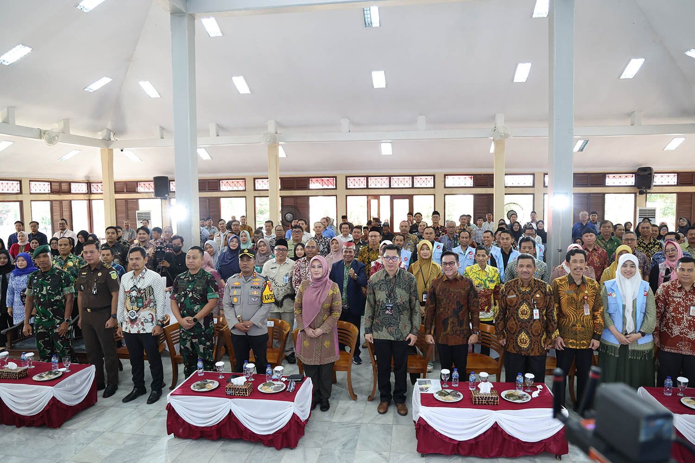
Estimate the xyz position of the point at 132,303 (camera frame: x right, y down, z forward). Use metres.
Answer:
(-2.23, 0.75, 4.43)

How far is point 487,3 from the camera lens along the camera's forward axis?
7.54 metres

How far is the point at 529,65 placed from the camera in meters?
8.98

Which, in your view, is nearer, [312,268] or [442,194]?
[312,268]

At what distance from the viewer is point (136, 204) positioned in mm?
16344

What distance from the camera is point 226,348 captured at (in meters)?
5.07

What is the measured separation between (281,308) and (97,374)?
218 cm

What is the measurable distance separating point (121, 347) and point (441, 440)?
153 inches

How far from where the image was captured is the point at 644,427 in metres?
1.06

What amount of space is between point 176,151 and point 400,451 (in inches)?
205

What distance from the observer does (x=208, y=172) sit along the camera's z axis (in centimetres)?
1553

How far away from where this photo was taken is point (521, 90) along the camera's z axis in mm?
9867

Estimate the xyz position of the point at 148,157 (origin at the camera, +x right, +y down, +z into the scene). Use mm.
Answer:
(-6796, -2524, 14594)

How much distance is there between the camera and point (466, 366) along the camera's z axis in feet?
14.3

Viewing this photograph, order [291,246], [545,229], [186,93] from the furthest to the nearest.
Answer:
[545,229]
[291,246]
[186,93]

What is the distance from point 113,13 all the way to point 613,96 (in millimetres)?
10677

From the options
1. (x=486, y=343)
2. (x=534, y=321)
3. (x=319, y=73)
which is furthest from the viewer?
(x=319, y=73)

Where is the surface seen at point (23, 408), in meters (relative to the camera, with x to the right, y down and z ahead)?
(-3.01, 1.65, 3.97)

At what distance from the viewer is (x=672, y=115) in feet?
34.6

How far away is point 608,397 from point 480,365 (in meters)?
3.39

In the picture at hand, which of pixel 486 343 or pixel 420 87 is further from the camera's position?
pixel 420 87

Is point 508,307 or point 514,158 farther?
point 514,158

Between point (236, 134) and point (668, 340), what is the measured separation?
439 inches
